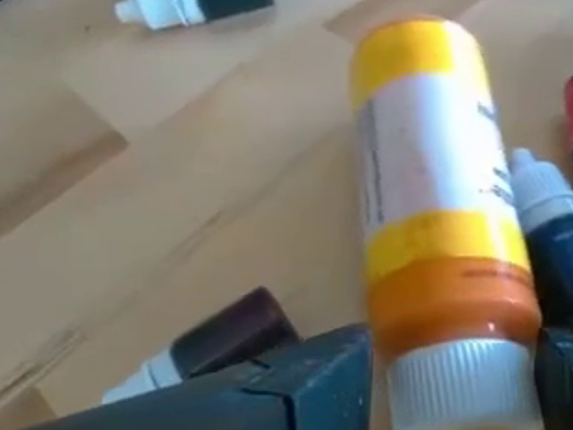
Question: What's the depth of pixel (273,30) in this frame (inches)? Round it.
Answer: ~8 inches

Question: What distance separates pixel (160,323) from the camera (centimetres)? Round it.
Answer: ~15 centimetres

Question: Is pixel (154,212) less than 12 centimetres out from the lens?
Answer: No

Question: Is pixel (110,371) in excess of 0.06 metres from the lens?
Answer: Yes

